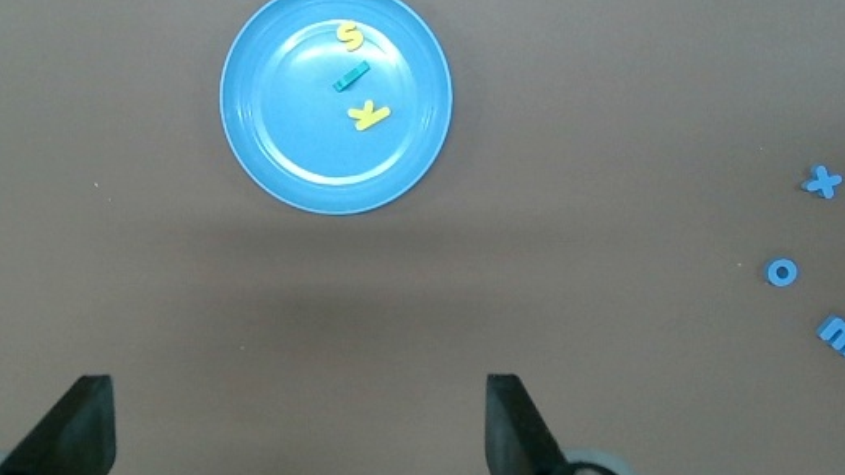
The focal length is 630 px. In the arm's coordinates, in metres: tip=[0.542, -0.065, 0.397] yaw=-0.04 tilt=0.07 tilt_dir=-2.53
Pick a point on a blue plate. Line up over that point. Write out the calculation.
Blue plate: at (295, 139)
Going straight down, the gripper lands at: (356, 161)
Gap right in the image ≈ -0.053 m
Gap up in the image ≈ 0.021 m
Image right, in the arm's axes = (cos(yaw), sin(yaw)) = (cos(-0.04), sin(-0.04)) = (0.999, -0.040)
Image up, in the arm's axes = (-sin(yaw), cos(yaw)) = (0.040, 0.999)
Move = gap right × image right + gap up × image up = -0.053 × (0.999, -0.040) + 0.021 × (0.040, 0.999) = (-0.052, 0.023) m
Target = tip + move = (0.542, -0.065) + (-0.052, 0.023) = (0.490, -0.042) m
Distance to move = √((-0.052)² + 0.023²) = 0.057 m
Lined up before the move (within 0.02 m)? 0.057 ≥ 0.02, so no
